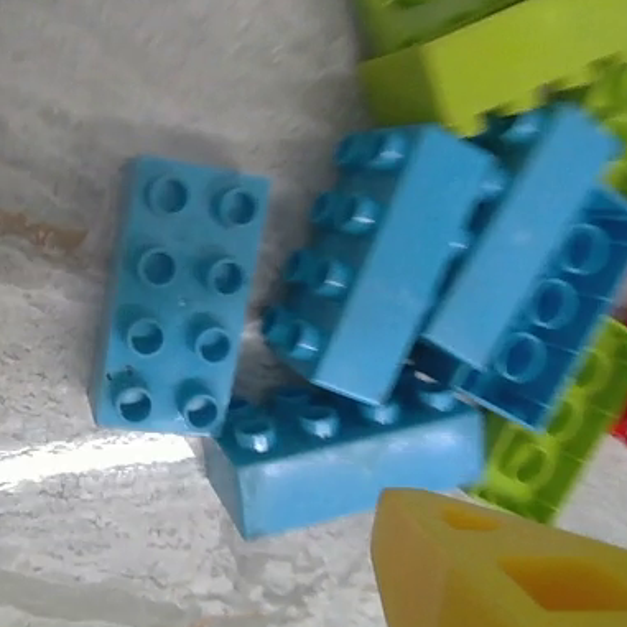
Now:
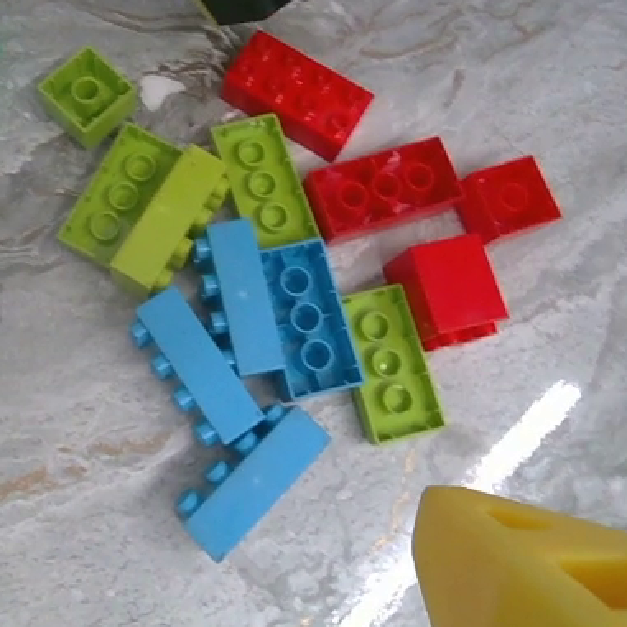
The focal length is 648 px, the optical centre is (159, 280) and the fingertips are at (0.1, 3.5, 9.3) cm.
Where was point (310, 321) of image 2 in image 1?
[545, 309]
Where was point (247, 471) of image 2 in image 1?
[364, 452]
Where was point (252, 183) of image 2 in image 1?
out of view
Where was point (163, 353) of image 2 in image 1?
[386, 207]
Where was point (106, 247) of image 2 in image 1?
[399, 7]
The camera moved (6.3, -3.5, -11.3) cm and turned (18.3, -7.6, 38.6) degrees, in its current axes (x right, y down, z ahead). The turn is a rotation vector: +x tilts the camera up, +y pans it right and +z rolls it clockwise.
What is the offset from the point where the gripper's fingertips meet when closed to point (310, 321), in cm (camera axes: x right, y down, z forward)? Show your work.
Same point in image 1: (545, 309)
Lens distortion: small
Without the rotation = (545, 309) rotated by (-18.3, 7.6, -38.6) degrees = (661, 212)
Disparity in x = 661 - 310 = 351 px
Pixels from centre = 661 - 159 = 502 px
Depth = (focal length · move right - pixels from centre · move ahead) / disparity = (648 · 6.3 - 502 · (-11.3)) / 351 = (4082.4 - (-5672.6)) / 351 = 9755 / 351 = 27.8 cm
Right of the camera = (x - centre x) · depth / focal length = (310 - 159) · 27.8 / 648 = 6.5 cm
Down from the camera = (y - centre y) · depth / focal length = (321 - 280) · 27.8 / 648 = 1.8 cm
Offset = (right, down, depth) - fingertips = (6.5, 1.8, 27.8) - (0.1, 3.5, 9.3) = (6.4, -1.7, 18.5) cm
Would closing now pinch that exact spot? no
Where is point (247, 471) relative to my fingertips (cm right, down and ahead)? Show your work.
Same point in image 1: (364, 452)
Lens distortion: small
Without the rotation = (364, 452) rotated by (-18.3, 7.6, -38.6) degrees = (636, 465)
Disparity in x = 636 - 247 = 389 px
Pixels from centre = 636 - 159 = 477 px
Depth = (focal length · move right - pixels from centre · move ahead) / disparity = (648 · 6.3 - 477 · (-11.3)) / 389 = (4082.4 - (-5390.1)) / 389 = 9472.5 / 389 = 24.4 cm
Right of the camera = (x - centre x) · depth / focal length = (247 - 159) · 24.4 / 648 = 3.3 cm
Down from the camera = (y - centre y) · depth / focal length = (471 - 280) · 24.4 / 648 = 7.2 cm
Offset = (right, down, depth) - fingertips = (3.3, 7.2, 24.4) - (0.1, 3.5, 9.3) = (3.2, 3.7, 15.1) cm
Would closing now pinch that exact spot? no
